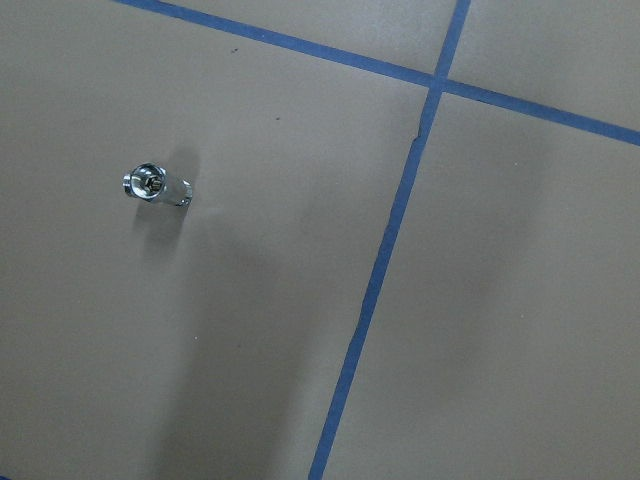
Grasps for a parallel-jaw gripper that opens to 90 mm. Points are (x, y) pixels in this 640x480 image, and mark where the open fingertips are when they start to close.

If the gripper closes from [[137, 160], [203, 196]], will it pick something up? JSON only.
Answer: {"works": true}

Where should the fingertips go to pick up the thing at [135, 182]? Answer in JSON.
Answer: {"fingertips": [[153, 218], [176, 158]]}

